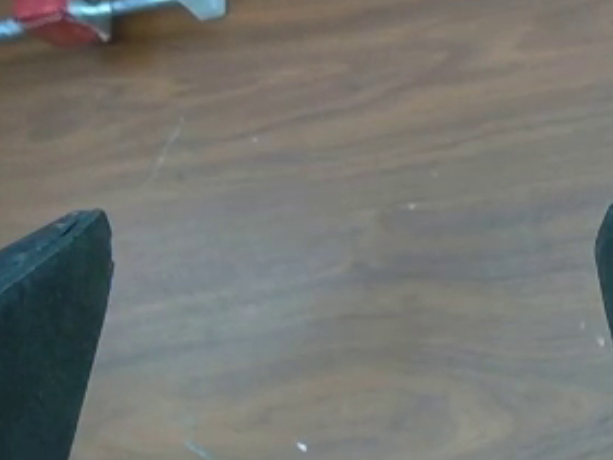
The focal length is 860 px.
Compared with the point at [31, 58], is the point at [600, 215] closer to the camera? Reply YES or NO. YES
At what distance from the camera does the point at [204, 384] appear? [cm] Answer in a sentence. Measured from the camera, the point at [204, 384] is 49.7 centimeters away.
If I'm looking through this camera, how far away is the point at [528, 399]? [cm] Answer in a sentence. Relative to the camera, the point at [528, 399] sits at a depth of 43.5 centimeters.
Depth reading at the point at [401, 71]? [cm] Answer in a sentence. The z-distance from the camera to the point at [401, 71] is 49.2 centimeters.
